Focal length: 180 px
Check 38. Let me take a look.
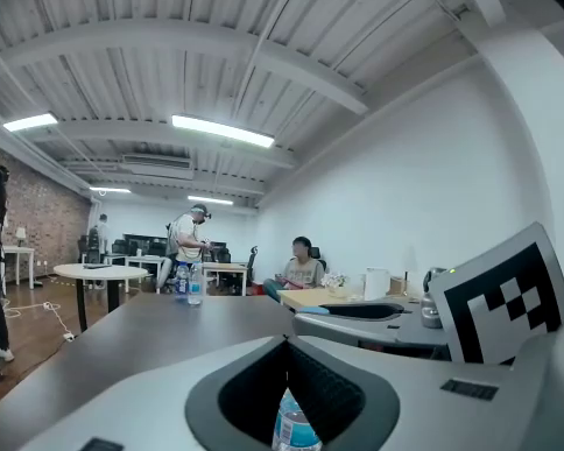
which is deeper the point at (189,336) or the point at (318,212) point at (318,212)
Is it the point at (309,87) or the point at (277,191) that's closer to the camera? point at (309,87)
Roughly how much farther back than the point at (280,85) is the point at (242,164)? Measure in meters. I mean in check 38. 2.20
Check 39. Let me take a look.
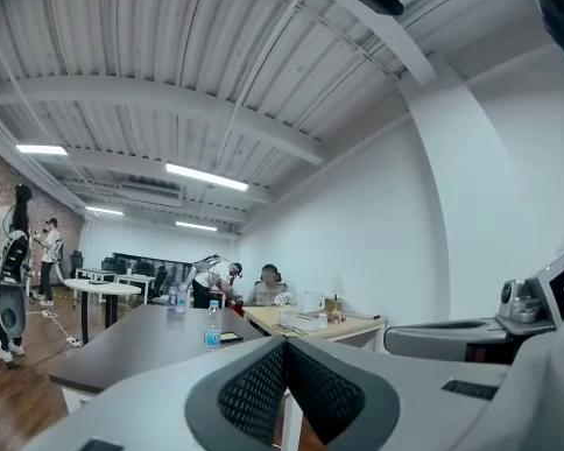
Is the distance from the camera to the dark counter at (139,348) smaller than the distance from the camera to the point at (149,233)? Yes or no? yes
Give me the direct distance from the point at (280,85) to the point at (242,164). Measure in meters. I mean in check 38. 2.40
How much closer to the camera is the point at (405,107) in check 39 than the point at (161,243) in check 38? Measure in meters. 3.21
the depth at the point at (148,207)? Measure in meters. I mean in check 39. 4.67
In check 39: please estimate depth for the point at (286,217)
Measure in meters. 3.43
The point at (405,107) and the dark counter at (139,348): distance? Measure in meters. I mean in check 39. 2.74
